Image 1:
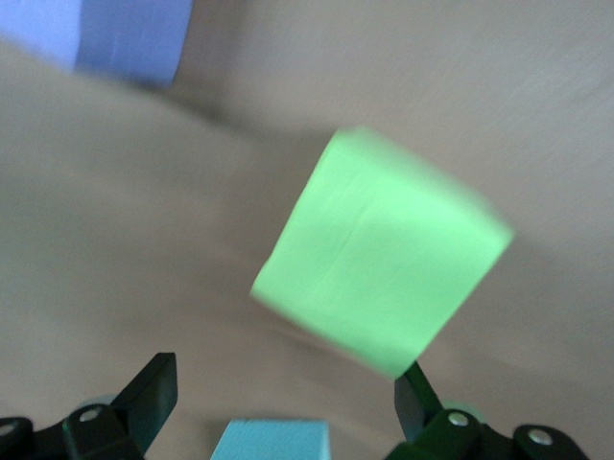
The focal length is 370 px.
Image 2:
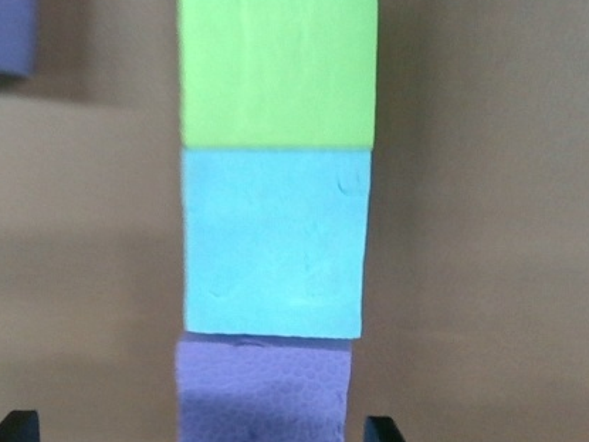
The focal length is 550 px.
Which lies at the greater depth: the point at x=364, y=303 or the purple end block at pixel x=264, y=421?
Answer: The point at x=364, y=303 is the more distant one.
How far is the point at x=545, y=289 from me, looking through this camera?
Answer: Approximately 236 millimetres.
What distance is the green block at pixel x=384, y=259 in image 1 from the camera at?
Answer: The green block at pixel x=384, y=259 in image 1 sits about 113 millimetres away.
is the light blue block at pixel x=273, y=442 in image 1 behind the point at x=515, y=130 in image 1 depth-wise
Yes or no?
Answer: Yes.
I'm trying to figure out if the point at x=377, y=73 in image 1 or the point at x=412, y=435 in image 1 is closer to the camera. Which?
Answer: That would be the point at x=412, y=435 in image 1.
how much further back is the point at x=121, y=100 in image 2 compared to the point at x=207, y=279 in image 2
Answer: That's about 48 millimetres.
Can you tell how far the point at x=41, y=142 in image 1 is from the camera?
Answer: The camera is 193 millimetres from the point at x=41, y=142 in image 1.
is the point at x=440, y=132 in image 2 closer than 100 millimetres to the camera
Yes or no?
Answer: No.
